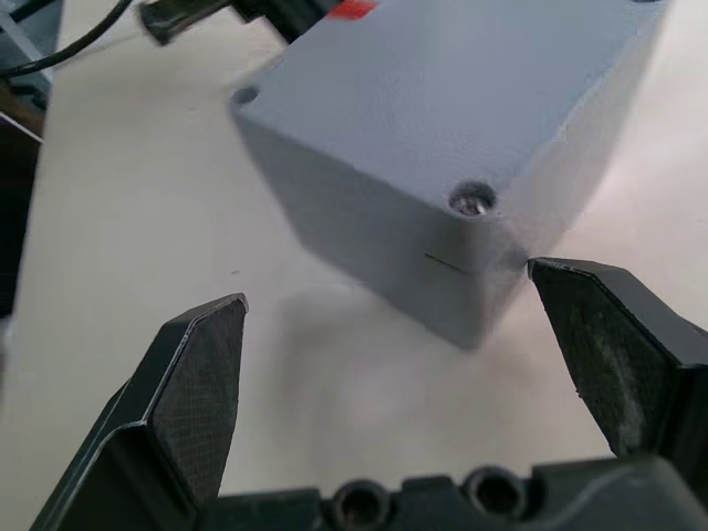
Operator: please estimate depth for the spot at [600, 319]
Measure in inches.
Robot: ~3.0 in
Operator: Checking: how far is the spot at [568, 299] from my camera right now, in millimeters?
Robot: ~86 mm
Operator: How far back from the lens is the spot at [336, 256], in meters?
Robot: ~0.124 m
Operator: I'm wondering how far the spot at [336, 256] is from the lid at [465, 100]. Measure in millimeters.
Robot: ~56 mm
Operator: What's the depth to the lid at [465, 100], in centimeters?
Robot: ~8.5 cm
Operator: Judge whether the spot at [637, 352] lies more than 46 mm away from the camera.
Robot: yes
